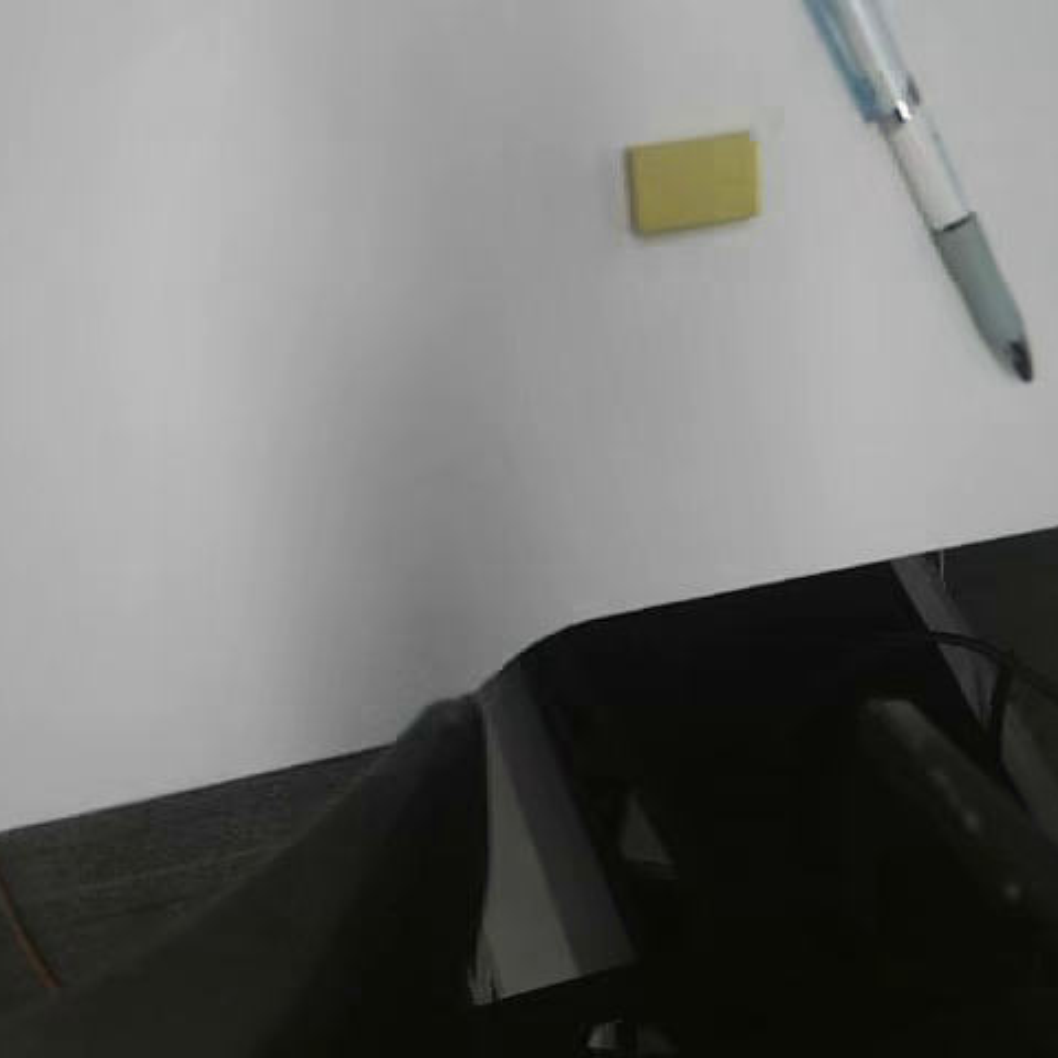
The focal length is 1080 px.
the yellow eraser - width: 0.020 meters
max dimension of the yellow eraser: 0.032 meters
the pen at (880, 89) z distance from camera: 0.274 meters
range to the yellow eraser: 0.266 meters
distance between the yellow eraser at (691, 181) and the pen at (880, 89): 0.055 meters
